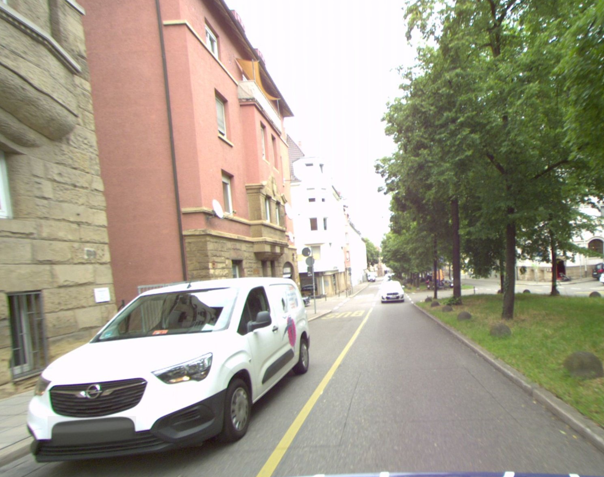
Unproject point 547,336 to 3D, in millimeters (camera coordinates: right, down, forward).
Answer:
(5533, 2155, 7191)

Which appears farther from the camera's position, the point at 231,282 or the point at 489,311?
the point at 231,282

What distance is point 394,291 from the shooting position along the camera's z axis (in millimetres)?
28193

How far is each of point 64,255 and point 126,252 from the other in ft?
21.8

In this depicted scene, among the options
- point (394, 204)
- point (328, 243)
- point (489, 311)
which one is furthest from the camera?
point (328, 243)

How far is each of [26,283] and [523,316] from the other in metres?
12.2

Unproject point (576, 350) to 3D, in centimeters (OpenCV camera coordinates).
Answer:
(505, 202, 573)

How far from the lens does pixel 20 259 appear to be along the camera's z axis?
25.7 feet

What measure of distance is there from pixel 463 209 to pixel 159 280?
45.3 feet

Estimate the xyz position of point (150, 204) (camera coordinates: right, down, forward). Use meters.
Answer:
(-5.14, -1.07, 15.12)

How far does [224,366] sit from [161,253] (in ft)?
38.6

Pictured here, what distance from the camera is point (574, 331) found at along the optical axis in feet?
22.8

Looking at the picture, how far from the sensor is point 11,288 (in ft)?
24.9

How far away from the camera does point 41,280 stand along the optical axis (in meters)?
8.11

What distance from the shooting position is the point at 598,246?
3396 centimetres

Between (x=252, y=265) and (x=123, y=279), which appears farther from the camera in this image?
(x=252, y=265)

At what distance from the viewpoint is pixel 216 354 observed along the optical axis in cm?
400

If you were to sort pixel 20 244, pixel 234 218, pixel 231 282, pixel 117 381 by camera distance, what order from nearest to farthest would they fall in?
pixel 117 381 → pixel 20 244 → pixel 231 282 → pixel 234 218

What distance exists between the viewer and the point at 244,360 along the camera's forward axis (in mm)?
4390

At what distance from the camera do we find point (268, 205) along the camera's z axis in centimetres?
2084

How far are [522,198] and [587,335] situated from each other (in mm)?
4002

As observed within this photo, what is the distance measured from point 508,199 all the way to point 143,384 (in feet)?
30.5
